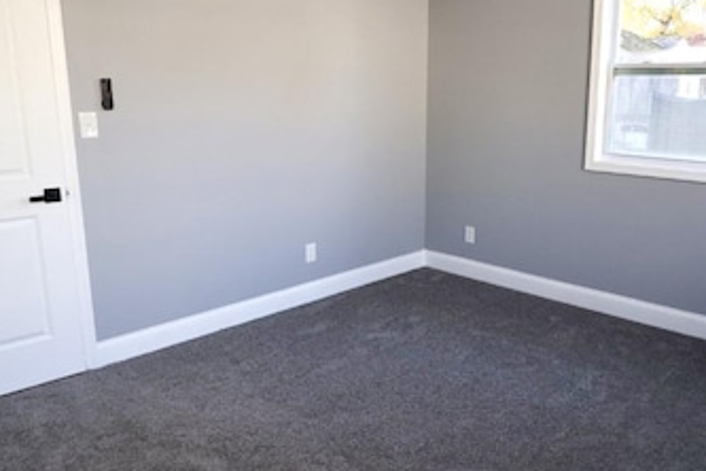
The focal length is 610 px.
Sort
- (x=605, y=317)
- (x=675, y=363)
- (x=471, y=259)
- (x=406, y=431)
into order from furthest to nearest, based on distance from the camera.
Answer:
(x=471, y=259), (x=605, y=317), (x=675, y=363), (x=406, y=431)

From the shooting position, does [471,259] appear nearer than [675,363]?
No

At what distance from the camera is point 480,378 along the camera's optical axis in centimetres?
321

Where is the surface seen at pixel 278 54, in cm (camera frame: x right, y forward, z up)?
(-45, 394, 115)

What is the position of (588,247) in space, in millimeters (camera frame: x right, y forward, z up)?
(1631, 4056, -81)

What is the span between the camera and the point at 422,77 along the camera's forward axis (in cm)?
482

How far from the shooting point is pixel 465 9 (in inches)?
176

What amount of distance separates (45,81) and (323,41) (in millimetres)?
1720

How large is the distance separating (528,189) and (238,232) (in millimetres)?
2048

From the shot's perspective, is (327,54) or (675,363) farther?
(327,54)

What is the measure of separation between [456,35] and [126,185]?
8.54 feet

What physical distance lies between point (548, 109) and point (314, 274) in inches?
79.4

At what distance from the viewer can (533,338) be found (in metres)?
3.69

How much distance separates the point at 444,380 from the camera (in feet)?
10.5

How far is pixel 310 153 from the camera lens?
14.0 ft

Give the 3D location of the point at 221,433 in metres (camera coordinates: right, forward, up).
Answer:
(-0.56, 2.82, -0.87)

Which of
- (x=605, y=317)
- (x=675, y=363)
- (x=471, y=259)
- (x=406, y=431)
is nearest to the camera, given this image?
(x=406, y=431)

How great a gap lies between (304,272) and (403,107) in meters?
1.50

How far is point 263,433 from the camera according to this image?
2800 millimetres

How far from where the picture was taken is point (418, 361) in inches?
135

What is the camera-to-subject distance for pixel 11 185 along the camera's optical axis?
10.3 feet

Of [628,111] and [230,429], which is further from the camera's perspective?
[628,111]

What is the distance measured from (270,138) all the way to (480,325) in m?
1.81
